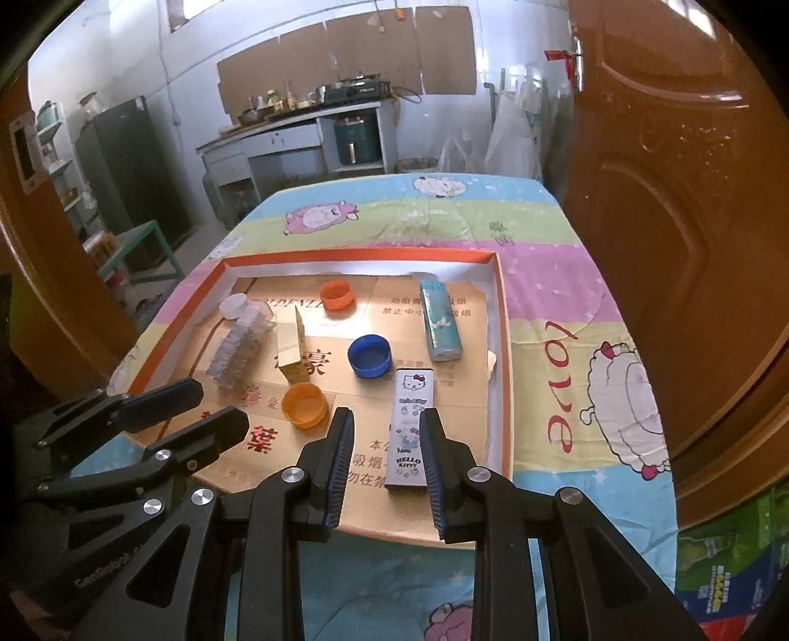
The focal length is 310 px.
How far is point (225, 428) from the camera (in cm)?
12.0
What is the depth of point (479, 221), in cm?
35.7
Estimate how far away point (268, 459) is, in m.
0.179
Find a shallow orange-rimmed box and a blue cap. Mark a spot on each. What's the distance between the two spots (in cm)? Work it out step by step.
Shallow orange-rimmed box: pixel (404, 519), depth: about 14.7 cm
Blue cap: pixel (368, 352), depth: about 21.4 cm
Difference across the image: about 9.3 cm
Depth difference = 21.4 - 14.7 = 6.7 cm
Total distance = sqrt(difference across the image^2 + depth difference^2) = sqrt(9.3^2 + 6.7^2) = 11.5 cm
